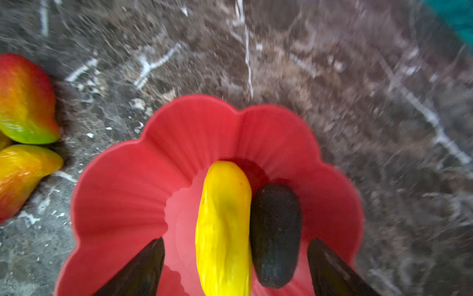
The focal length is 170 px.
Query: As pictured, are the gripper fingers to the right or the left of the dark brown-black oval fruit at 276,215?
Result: Left.
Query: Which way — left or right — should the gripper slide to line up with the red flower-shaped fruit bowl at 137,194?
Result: Left.
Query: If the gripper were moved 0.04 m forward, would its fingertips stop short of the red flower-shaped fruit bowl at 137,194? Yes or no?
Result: Yes.
